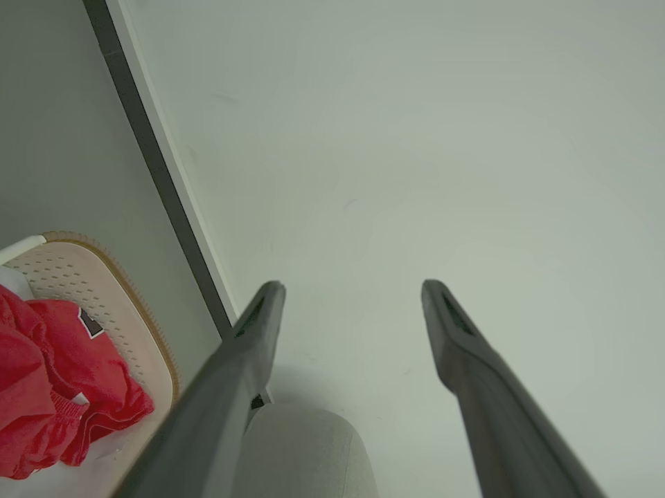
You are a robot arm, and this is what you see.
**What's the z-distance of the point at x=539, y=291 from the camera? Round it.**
62 centimetres

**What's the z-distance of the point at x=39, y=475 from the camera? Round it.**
35 centimetres

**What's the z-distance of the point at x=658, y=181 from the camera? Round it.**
50 centimetres

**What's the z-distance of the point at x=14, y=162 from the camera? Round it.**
43 centimetres

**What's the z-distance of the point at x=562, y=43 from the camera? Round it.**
45 centimetres

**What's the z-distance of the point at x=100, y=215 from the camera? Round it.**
54 centimetres

